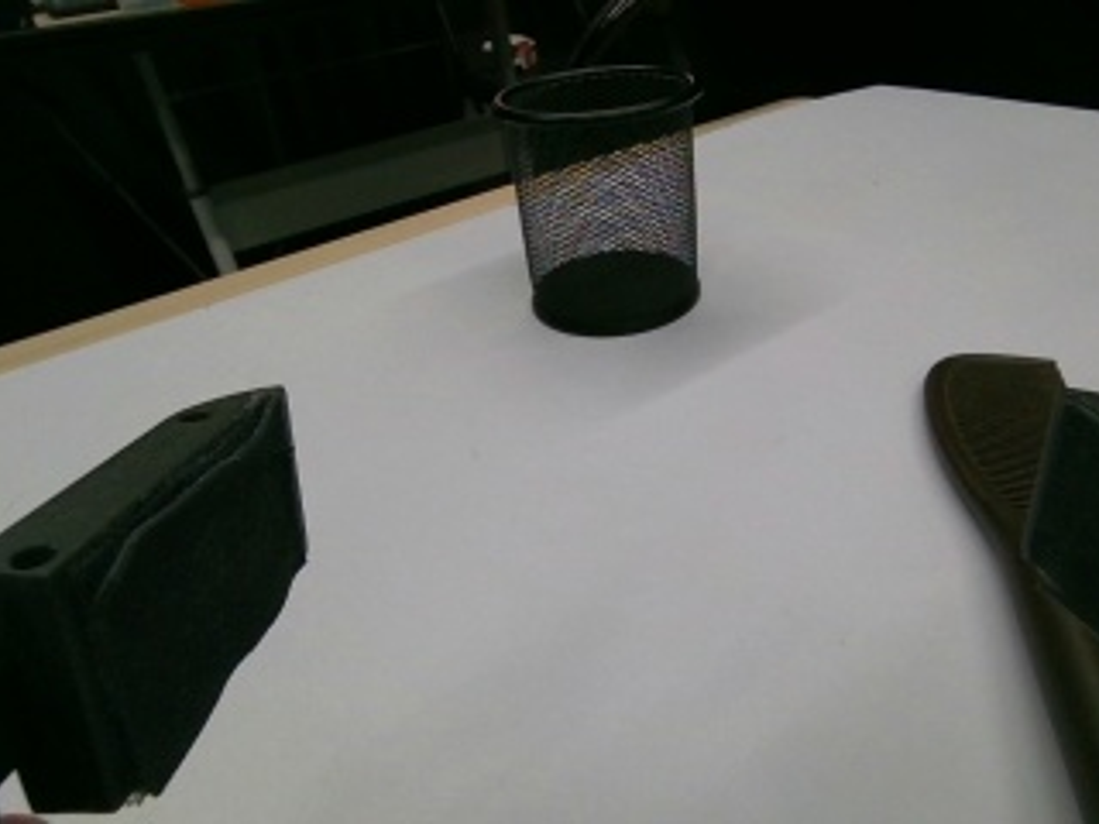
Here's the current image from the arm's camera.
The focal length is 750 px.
(1) For a two-finger grasp, how wide is the cup at (592,121)?
[A] 7.6 cm
[B] 3.6 cm
Solution: [A] 7.6 cm
(2) real length of the cup at (592,121)?
[A] 12.4 cm
[B] 20.2 cm
Solution: [A] 12.4 cm
(3) In three-dimensional space, how far apart are the cup at (592,121) and the dark brown plastic comb at (994,393)?
[A] 29.9 cm
[B] 82.1 cm
[C] 18.0 cm
[D] 49.5 cm
Solution: [C] 18.0 cm
